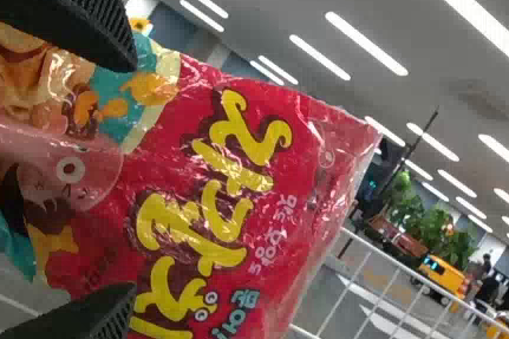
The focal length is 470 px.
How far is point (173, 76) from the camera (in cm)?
21.4
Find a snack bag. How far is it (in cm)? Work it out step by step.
Pixel: (187, 180)
Endpoints: (70, 294), (170, 51)
Size in pixels = sqrt((170 - 70)^2 + (294 - 51)^2) = 263 px
Physical size: about 11.8 cm
Depth = focal length * physical size / size in pixels = 470 * 11.8 / 263 = 21.1 cm
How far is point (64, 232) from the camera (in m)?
0.20
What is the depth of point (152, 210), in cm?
19.6
